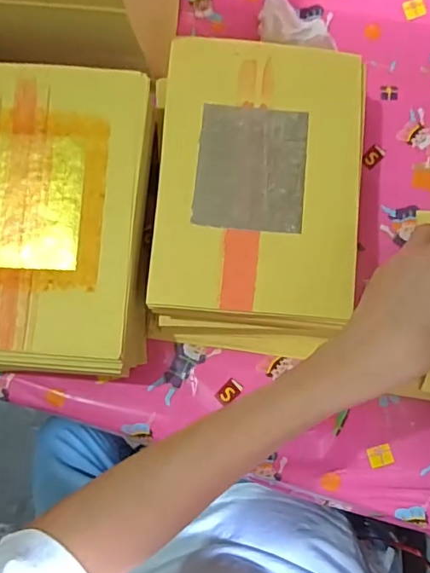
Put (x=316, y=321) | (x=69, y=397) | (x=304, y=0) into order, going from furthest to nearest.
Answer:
(x=304, y=0), (x=69, y=397), (x=316, y=321)

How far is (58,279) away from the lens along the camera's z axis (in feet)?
1.31

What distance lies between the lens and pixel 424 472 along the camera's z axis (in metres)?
0.39

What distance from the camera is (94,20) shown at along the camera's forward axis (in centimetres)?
44.4

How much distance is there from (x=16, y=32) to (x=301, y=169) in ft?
0.87

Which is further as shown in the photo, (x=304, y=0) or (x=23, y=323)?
(x=304, y=0)

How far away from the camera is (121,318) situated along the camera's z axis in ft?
1.26

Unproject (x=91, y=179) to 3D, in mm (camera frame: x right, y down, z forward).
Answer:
(-94, -80, 418)

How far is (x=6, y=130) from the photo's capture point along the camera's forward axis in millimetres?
435

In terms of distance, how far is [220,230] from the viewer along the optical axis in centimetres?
40.2

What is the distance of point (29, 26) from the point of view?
462 mm

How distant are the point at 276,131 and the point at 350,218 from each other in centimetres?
9.6

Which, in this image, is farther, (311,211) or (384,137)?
(384,137)

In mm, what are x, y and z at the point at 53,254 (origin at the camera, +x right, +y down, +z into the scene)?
(-122, -21, 403)

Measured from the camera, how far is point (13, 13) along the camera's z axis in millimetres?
453

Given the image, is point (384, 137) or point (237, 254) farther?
point (384, 137)

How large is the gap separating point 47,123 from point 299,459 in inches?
13.56

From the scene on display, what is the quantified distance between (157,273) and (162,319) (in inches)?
1.78

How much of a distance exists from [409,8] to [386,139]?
14.2cm

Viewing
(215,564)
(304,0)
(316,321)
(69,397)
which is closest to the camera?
(316,321)

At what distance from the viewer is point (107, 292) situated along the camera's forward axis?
391 millimetres

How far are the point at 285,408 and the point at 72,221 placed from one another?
231 mm

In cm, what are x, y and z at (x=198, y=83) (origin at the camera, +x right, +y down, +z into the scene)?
(-1.0, -16.2, 43.6)
